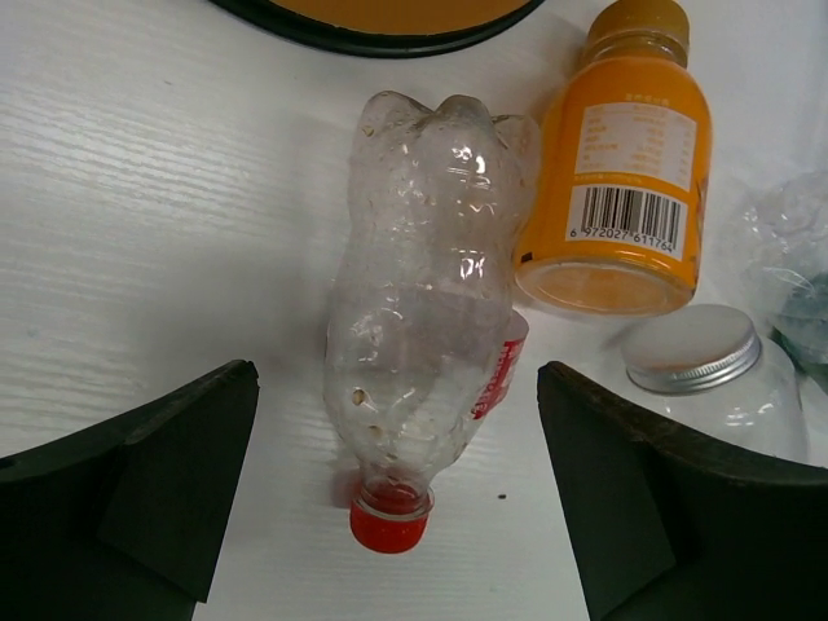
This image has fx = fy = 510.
- What's the approach distance from the fingertips to the orange bottle? A rough figure will do.
- 56 millimetres
- how far left or right do the fingers have to go to be in line with the orange bottle
A rough figure will do.
- 73 millimetres to the right
- Figure out the distance from the fingertips to the red cap. A rough figure will do.
- 68 millimetres
